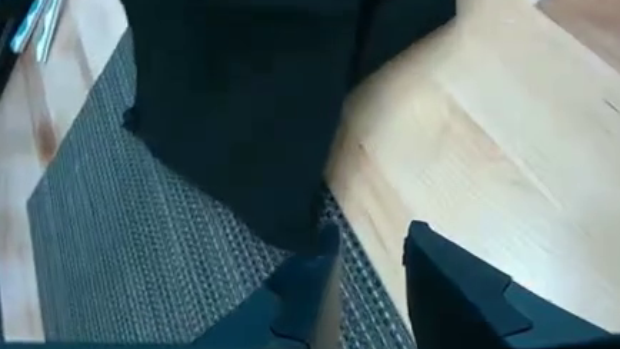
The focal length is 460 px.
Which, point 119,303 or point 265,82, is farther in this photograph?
point 119,303

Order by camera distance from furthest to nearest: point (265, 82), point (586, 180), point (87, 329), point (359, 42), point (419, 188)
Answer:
point (87, 329), point (265, 82), point (359, 42), point (419, 188), point (586, 180)

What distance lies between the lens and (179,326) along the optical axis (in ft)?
1.006

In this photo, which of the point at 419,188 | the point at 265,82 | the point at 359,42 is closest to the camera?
the point at 419,188

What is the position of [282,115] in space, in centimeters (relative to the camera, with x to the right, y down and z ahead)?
(-1.5, -3.2, 25.5)

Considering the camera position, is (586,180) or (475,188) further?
(475,188)

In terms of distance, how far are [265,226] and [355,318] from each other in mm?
76

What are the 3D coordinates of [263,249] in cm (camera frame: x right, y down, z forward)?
(-2.5, 4.1, 26.1)

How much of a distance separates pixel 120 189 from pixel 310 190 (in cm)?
21.1

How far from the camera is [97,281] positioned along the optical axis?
0.394 m

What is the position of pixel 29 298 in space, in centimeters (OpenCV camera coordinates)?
(-28.7, 12.7, 49.5)

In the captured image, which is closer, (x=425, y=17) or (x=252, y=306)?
(x=252, y=306)

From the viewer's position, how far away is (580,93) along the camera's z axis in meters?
0.159

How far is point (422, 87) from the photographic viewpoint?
0.204 metres

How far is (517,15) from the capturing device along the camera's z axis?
17.8cm

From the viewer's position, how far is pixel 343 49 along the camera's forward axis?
0.740 feet

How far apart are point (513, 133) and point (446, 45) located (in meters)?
0.051

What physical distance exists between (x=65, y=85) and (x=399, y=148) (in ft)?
1.394

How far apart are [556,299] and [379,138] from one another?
0.330 ft

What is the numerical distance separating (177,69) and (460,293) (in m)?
0.291

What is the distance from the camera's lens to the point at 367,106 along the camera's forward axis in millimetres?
224

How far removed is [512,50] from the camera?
178 millimetres

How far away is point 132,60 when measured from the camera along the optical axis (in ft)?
1.315
